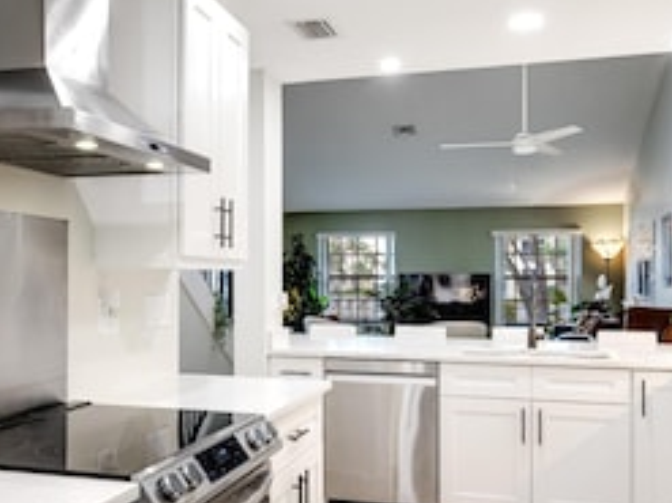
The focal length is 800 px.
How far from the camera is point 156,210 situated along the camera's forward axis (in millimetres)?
2562

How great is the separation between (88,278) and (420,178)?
877 centimetres

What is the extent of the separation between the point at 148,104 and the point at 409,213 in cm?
1053

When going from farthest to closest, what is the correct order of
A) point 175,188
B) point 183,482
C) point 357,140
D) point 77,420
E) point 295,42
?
1. point 357,140
2. point 295,42
3. point 175,188
4. point 77,420
5. point 183,482

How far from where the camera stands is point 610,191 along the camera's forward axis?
11.8m

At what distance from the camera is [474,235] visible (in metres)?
12.6

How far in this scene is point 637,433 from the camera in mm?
3952

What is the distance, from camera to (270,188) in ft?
14.3

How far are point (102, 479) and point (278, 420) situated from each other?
98 cm

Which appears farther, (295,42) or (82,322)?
(295,42)

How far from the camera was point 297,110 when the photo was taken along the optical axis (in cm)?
894

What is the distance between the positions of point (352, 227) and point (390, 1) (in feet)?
31.7

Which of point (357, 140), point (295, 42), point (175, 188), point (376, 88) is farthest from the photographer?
point (357, 140)

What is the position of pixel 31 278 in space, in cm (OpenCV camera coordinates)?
(-89, 8, 225)

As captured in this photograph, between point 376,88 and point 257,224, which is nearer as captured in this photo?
point 257,224

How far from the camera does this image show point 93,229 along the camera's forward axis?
8.65ft

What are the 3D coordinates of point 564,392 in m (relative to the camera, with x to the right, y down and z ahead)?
(1.12, 0.71, 4.05)

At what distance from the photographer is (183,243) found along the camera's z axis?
8.41 feet

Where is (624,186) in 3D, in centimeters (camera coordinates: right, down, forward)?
(403, -91, 1168)

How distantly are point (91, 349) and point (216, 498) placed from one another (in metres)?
0.99

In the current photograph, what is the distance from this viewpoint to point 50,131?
1735 millimetres

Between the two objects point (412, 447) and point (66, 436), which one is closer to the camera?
point (66, 436)

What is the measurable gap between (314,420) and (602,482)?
1830mm
